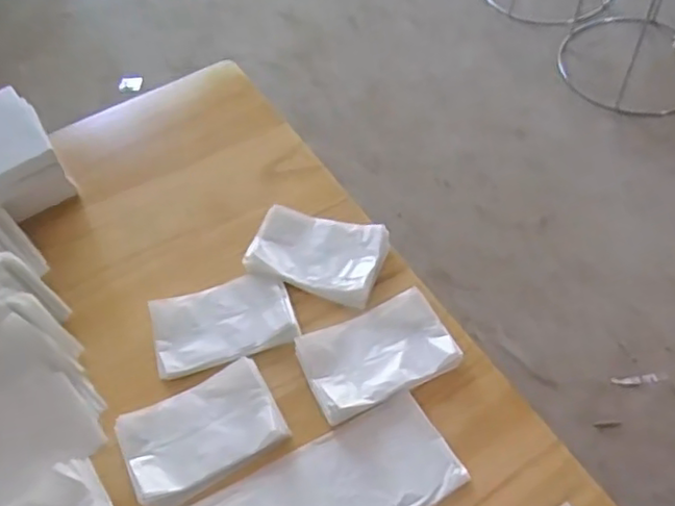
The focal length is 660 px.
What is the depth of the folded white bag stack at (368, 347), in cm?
59.8
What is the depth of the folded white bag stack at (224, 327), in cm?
62.9
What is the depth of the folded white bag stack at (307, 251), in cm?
66.2
